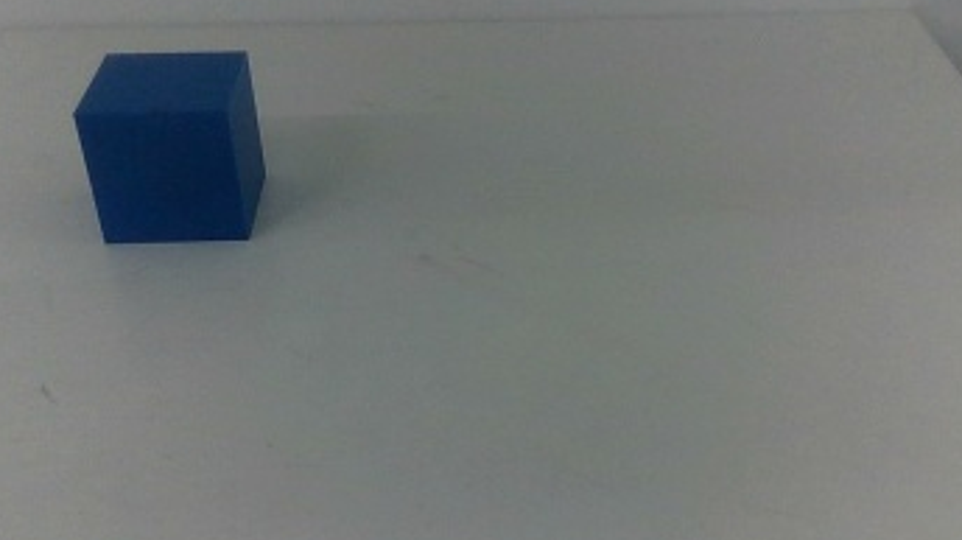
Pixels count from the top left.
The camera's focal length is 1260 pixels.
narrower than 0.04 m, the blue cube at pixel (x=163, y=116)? nope
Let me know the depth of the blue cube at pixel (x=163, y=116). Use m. About 0.427 m from the camera.
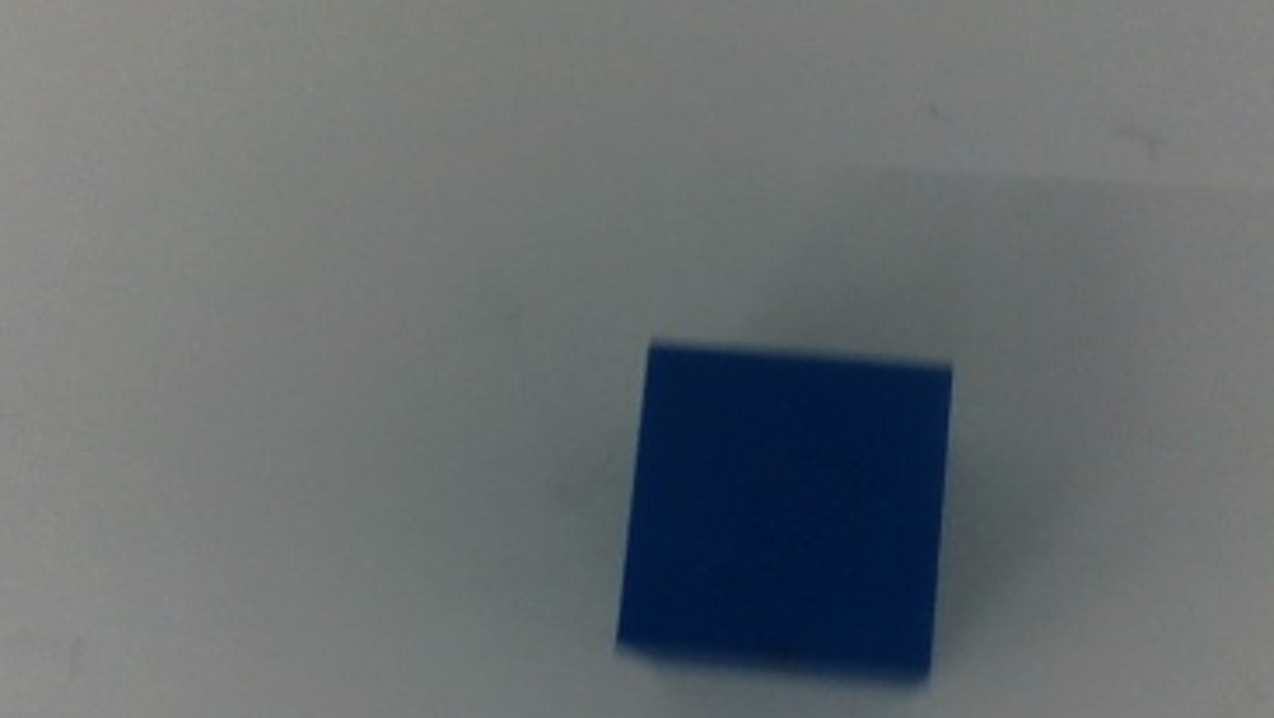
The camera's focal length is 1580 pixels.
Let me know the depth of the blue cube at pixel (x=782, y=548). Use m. About 0.254 m from the camera.
